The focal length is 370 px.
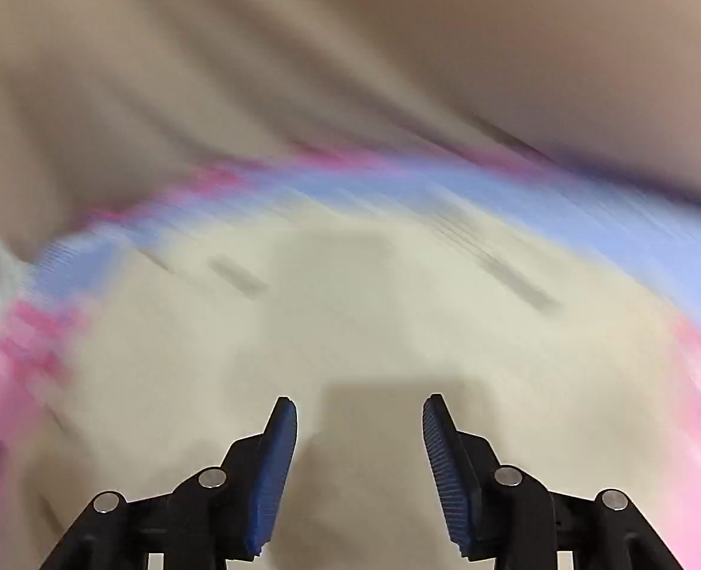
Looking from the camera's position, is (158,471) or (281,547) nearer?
(281,547)

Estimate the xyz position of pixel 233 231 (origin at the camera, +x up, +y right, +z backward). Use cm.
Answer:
(4.5, -9.6, -29.1)

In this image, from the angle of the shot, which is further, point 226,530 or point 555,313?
point 555,313

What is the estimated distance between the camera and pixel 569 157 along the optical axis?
32.3 cm

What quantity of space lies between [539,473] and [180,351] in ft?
0.716

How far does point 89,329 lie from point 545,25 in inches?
18.06

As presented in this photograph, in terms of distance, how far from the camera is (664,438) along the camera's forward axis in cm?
12.0

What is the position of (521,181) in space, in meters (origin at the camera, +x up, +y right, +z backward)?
(0.089, 0.142, -0.276)

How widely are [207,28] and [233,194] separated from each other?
21.2cm

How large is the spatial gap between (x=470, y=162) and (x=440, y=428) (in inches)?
10.74

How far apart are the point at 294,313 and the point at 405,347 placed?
0.072 meters

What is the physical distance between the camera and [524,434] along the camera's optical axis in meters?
0.146

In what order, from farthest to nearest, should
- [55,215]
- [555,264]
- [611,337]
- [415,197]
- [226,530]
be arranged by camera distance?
[55,215], [415,197], [555,264], [611,337], [226,530]

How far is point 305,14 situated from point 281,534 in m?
0.407

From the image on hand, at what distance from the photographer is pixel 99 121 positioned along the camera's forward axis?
0.404 m

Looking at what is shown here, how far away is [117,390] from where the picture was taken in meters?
0.207

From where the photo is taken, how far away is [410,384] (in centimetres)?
17.7

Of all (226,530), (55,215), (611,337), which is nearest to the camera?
(226,530)

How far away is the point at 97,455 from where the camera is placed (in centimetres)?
17.6

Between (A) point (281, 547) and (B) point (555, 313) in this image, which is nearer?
(A) point (281, 547)

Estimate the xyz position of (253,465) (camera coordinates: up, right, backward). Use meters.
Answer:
(-0.044, -0.024, -0.081)

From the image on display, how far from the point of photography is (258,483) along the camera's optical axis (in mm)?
75

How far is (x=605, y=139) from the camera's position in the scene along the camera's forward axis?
0.964ft
